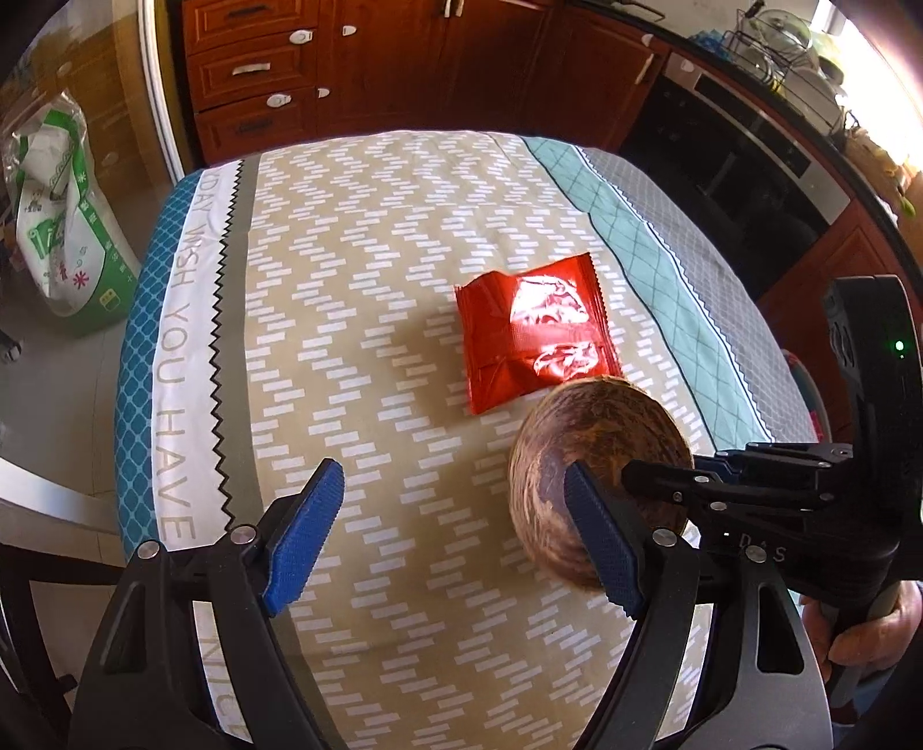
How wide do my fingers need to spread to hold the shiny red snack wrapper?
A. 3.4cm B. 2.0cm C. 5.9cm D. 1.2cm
C
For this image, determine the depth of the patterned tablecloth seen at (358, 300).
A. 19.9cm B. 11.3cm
A
